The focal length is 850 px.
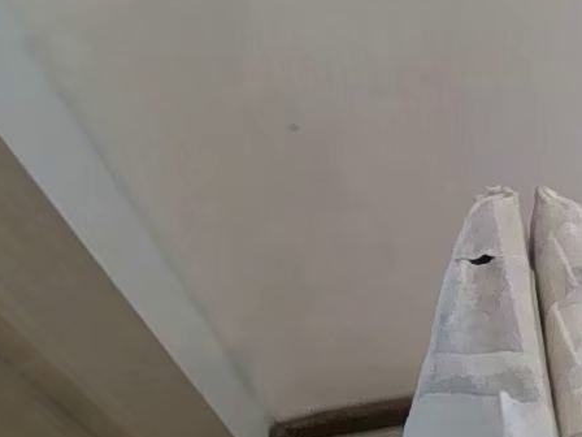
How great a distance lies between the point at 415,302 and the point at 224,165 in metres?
0.218

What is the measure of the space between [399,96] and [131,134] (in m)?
0.145

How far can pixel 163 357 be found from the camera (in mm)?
510

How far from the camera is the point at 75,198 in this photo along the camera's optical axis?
0.449 m

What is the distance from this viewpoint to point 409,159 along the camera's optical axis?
510 millimetres

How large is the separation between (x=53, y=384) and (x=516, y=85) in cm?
27.9

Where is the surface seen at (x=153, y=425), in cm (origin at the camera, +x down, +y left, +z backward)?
(11.3, 7.2, -47.6)

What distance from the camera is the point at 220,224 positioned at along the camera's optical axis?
551 millimetres

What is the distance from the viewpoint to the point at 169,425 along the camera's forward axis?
49.9 cm

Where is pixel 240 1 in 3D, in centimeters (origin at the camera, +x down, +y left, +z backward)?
(-10.1, 2.1, -41.4)

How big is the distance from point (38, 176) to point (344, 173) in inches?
7.12

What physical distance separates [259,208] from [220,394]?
0.181 meters

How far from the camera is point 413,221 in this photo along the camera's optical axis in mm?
561

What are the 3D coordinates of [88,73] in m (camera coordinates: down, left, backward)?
(-0.070, 0.096, -0.447)

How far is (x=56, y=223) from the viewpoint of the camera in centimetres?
40.4

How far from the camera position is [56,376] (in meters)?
0.385

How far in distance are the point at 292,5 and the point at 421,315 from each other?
32.7 centimetres

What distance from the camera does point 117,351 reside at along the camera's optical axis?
1.464 feet
